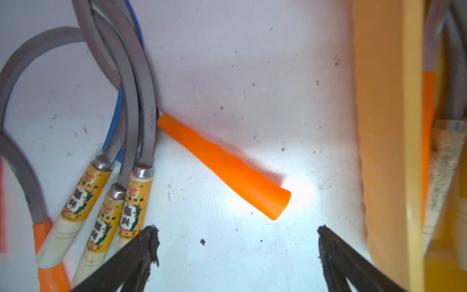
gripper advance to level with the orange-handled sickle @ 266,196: 2 in
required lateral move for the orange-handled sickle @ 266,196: Right
